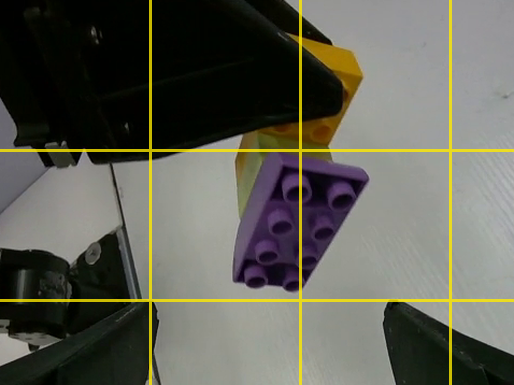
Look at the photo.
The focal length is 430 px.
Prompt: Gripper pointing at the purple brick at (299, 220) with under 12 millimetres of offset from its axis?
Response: no

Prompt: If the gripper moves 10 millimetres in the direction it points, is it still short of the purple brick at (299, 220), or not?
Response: yes

